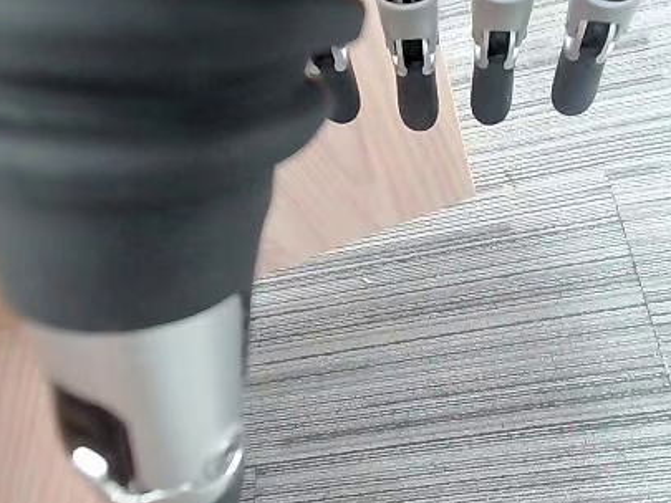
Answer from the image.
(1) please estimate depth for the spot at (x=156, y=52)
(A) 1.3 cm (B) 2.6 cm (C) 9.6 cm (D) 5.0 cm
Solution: D
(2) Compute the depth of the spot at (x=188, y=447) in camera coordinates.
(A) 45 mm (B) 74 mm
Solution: B
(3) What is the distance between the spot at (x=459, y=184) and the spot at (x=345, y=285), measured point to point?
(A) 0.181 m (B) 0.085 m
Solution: A
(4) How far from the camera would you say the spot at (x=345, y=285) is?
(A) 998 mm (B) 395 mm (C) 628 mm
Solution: C
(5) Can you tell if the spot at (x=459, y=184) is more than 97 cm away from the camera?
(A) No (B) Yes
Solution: A
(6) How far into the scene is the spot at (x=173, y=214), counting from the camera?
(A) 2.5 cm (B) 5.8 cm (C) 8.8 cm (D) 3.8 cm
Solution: B
